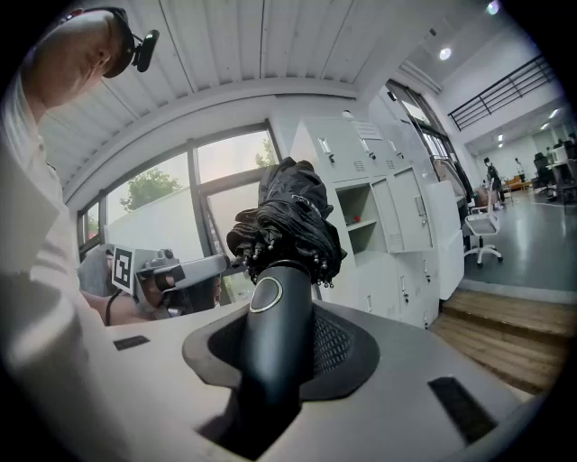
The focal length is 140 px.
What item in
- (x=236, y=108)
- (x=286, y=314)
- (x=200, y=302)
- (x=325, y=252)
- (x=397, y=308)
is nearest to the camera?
(x=286, y=314)

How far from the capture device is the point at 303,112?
1231mm

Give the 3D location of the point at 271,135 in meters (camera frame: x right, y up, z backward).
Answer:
(-0.190, 1.101, -1.395)

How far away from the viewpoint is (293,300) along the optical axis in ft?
0.287

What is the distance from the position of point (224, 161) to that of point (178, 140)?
0.660 meters

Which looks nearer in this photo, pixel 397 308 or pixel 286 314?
pixel 286 314

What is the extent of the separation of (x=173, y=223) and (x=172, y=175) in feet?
1.852

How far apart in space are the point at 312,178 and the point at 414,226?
76.2 cm

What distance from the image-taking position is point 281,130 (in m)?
1.173

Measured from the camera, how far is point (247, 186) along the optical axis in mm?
1397

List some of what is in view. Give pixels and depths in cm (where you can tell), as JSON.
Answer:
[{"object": "office chair", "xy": [483, 226]}, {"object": "bunched canopy", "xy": [291, 214]}, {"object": "lockers", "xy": [383, 212], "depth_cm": 70.1}]

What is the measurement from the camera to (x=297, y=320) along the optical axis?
0.080 metres

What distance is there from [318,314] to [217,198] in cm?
152.9

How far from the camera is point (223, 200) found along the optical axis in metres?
1.354

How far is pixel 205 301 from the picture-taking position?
194 mm

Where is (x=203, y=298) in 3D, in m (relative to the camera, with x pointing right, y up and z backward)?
(-0.142, -0.113, -0.192)

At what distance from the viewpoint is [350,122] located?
74.0 cm

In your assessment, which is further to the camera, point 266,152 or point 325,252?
point 266,152
